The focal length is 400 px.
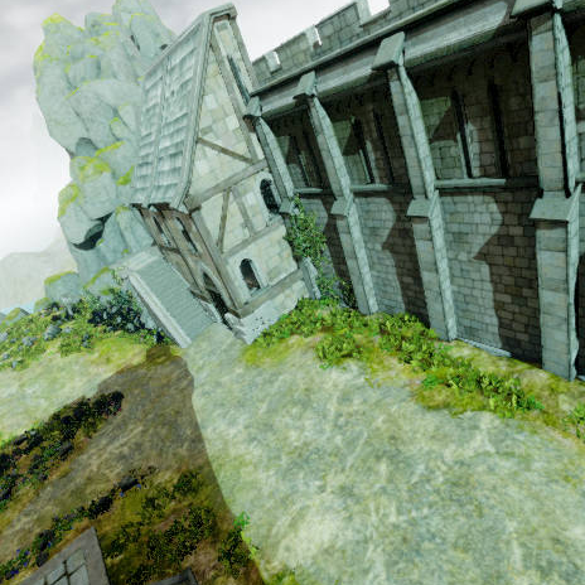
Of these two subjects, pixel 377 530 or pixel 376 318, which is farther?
pixel 376 318

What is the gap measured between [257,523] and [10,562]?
29.6 ft

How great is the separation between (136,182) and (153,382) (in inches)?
453

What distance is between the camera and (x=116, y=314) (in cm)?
2836

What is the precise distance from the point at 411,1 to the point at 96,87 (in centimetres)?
2284

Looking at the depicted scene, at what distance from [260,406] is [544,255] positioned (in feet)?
34.3

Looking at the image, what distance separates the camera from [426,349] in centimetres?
1470

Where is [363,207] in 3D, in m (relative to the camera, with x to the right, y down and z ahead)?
(2.65, -3.27, 15.90)

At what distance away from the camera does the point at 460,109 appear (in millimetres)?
11487

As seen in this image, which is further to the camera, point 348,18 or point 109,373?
point 109,373

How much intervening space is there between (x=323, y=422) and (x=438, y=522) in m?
4.81

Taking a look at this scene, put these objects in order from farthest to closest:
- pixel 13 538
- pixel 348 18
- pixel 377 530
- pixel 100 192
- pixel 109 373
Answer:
1. pixel 100 192
2. pixel 109 373
3. pixel 348 18
4. pixel 13 538
5. pixel 377 530

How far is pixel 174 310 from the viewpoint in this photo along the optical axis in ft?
76.1

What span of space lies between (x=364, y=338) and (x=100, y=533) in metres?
11.6

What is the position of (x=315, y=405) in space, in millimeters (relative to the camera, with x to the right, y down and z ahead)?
(777, 4066, 14649)

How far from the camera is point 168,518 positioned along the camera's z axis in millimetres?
12417

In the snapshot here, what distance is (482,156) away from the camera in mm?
11539

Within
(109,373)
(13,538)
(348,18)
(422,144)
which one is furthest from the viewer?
(109,373)

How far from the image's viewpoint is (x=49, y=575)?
1062 cm

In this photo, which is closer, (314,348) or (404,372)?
(404,372)

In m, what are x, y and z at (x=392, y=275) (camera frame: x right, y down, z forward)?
(3.86, -0.67, 16.39)

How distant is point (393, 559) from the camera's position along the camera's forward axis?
30.4ft

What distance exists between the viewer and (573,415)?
11.4 meters
